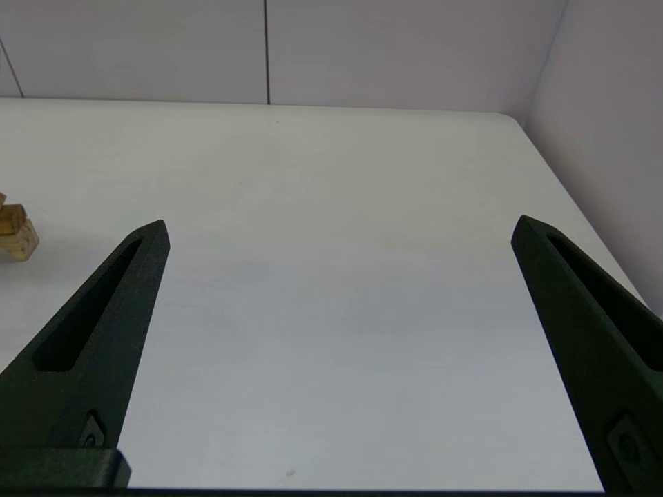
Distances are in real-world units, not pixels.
(1) how far apart the spot at pixel x=438, y=410 and the spot at pixel x=606, y=30
Solution: Approximately 44.7 centimeters.
(2) depth from camera for the white table at x=304, y=173
Solution: Approximately 52.5 centimeters.
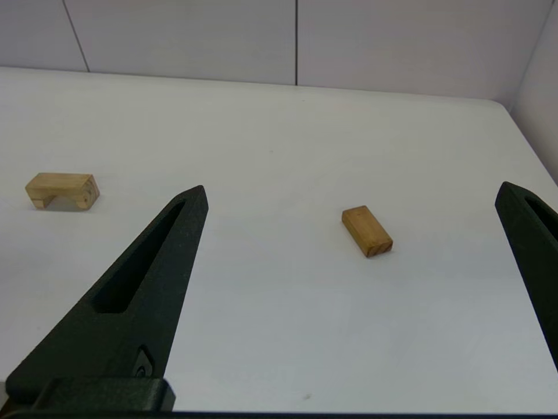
(3) how far apart the rectangular block at x=367, y=231 and the arched block at x=61, y=190
Solution: Approximately 31.5 centimeters.
(4) depth from camera for the rectangular block at x=367, y=231
Solution: Approximately 36.1 centimeters.
